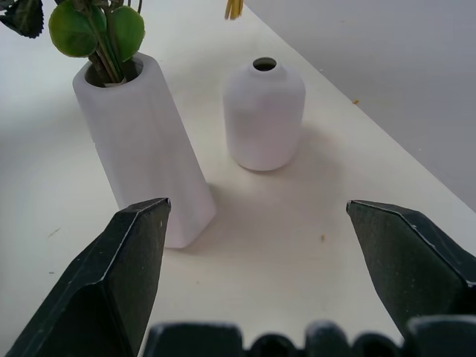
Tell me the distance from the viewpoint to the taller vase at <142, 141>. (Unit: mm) 162 mm.
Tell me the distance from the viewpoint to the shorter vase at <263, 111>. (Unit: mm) 233 mm.
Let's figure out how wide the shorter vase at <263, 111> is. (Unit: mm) 68 mm.
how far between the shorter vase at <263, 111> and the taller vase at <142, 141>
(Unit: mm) 108 mm.
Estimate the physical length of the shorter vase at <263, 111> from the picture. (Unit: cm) 10.1 cm.
